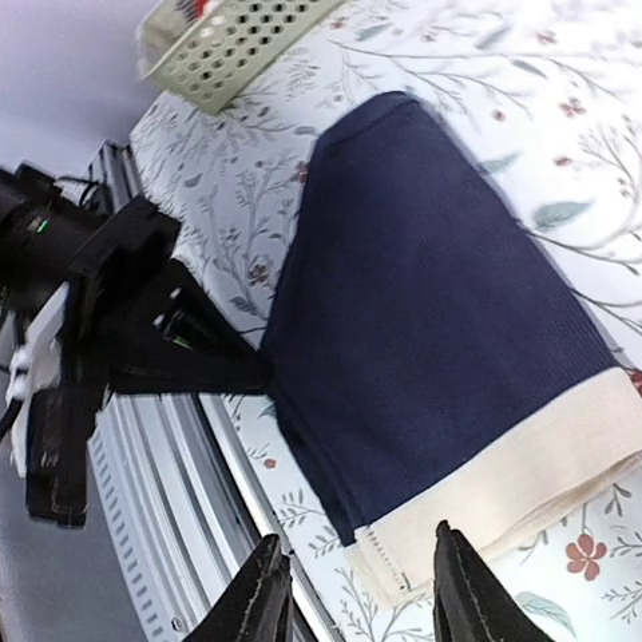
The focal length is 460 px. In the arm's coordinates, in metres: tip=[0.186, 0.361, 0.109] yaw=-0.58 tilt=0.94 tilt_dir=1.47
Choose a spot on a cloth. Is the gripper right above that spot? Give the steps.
Cloth: pixel (450, 388)
Going straight down, the gripper lands at: (485, 514)
Error right in the picture ≈ -0.015 m
Error up in the picture ≈ 0.056 m
Picture right, in the arm's axes = (cos(yaw), sin(yaw)) = (cos(-0.58), sin(-0.58)) = (0.836, -0.548)
Picture up, in the arm's axes = (-sin(yaw), cos(yaw)) = (0.548, 0.836)
Move = error right · picture right + error up · picture up = -0.015 · (0.836, -0.548) + 0.056 · (0.548, 0.836) = (0.018, 0.055) m
Target = tip + move = (0.186, 0.361) + (0.018, 0.055) = (0.204, 0.416) m
Length of the move = √(0.018² + 0.055²) = 0.058 m
Lined up (within 0.02 m)? 0.058 ≥ 0.02, so no
